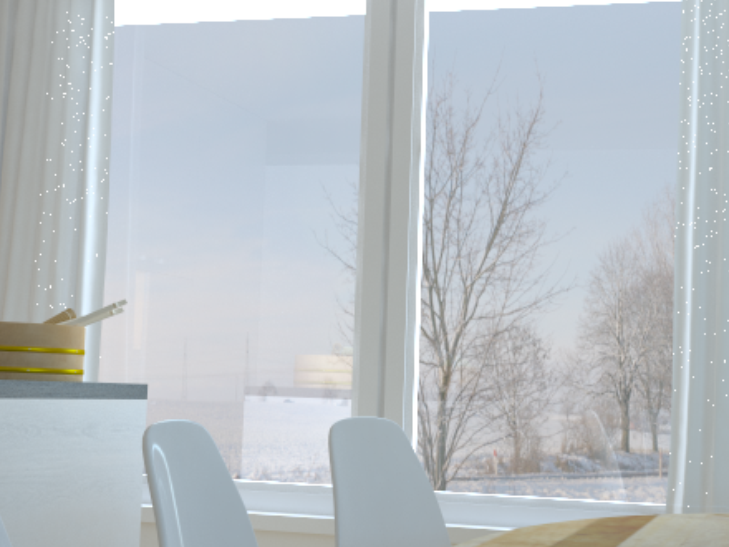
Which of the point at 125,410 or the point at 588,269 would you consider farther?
the point at 588,269

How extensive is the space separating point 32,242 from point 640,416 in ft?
6.96

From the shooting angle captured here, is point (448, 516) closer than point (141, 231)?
Yes

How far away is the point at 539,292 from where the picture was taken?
4.70m

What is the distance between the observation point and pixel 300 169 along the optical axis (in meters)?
4.97

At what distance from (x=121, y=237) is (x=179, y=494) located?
2.92 m

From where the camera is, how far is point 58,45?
16.7 feet

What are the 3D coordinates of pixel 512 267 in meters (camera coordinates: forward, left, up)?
(4.73, -0.48, 0.02)

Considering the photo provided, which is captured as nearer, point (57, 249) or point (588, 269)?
point (588, 269)

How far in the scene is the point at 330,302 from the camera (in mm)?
4900

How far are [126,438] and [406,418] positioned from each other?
1.28 meters

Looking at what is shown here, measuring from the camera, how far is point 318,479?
4861mm

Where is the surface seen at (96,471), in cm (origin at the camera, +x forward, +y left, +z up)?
(358, 65, -48)

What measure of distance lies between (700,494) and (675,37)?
4.68 feet

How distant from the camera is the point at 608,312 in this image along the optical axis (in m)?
4.63

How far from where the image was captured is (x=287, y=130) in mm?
4996

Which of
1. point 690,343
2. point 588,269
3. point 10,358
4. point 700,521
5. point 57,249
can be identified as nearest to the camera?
point 700,521

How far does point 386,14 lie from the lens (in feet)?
16.0

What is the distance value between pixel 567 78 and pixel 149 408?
70.9 inches

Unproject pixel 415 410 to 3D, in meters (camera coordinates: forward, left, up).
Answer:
(4.79, -0.16, -0.44)

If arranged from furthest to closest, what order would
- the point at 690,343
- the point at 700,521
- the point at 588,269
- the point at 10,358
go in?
the point at 588,269, the point at 690,343, the point at 10,358, the point at 700,521

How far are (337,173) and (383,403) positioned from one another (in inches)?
30.9

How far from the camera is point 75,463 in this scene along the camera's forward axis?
347 cm
